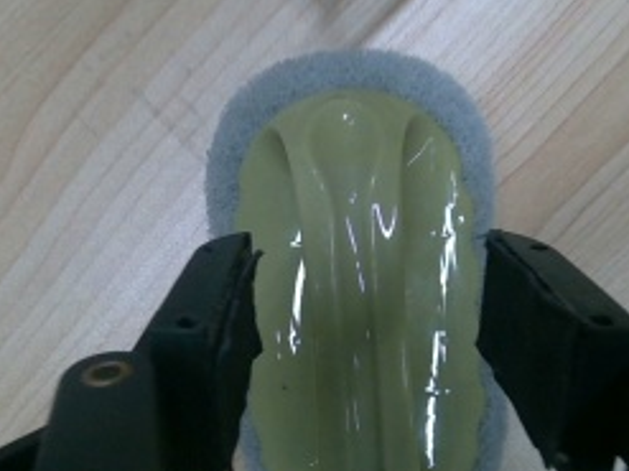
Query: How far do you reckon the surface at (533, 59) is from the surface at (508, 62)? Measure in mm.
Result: 8 millimetres
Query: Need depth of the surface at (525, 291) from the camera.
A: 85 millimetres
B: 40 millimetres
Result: A: 85 millimetres
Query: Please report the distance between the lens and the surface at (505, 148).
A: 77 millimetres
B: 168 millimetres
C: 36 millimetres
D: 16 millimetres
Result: B: 168 millimetres
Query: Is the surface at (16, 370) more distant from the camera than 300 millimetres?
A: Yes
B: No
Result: B: No
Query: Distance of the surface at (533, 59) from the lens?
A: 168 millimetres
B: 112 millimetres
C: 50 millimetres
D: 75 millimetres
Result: A: 168 millimetres
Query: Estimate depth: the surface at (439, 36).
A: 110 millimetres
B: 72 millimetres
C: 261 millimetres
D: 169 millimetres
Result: D: 169 millimetres
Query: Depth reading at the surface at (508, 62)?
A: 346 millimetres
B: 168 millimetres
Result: B: 168 millimetres
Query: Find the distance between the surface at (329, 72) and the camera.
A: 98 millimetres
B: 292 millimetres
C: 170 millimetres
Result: C: 170 millimetres
